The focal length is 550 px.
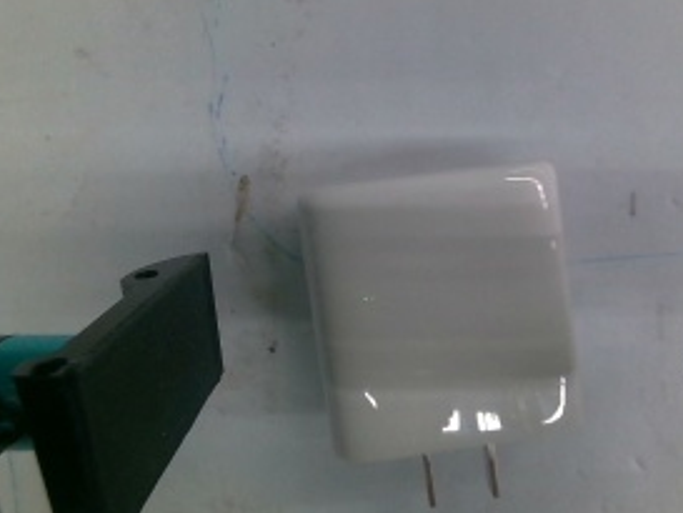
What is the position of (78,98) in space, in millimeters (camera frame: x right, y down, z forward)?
(-55, -33, 123)

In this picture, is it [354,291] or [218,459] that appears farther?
[218,459]

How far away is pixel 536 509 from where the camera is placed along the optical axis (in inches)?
4.67

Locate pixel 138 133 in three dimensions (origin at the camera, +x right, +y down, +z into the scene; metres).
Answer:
(-0.043, -0.026, 0.122)

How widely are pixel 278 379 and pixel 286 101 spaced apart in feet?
0.198

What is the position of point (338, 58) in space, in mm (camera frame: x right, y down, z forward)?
(0, -42, 119)

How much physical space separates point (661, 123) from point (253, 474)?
0.120 m

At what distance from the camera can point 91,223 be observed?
0.123 metres

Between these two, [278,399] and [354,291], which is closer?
[354,291]

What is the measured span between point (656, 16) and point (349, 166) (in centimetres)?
7.6

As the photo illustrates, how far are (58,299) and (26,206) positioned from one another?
2.1 cm

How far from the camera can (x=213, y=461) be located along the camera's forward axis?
0.405 feet

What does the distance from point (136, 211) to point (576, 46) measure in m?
0.102

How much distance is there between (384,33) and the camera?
11.8cm

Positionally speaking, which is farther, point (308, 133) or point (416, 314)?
point (308, 133)

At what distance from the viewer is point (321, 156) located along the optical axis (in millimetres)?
119

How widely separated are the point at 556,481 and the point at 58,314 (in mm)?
117

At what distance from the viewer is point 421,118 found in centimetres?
11.8

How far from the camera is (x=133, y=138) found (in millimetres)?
122

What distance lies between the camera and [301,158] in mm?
120

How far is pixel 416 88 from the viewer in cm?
11.8
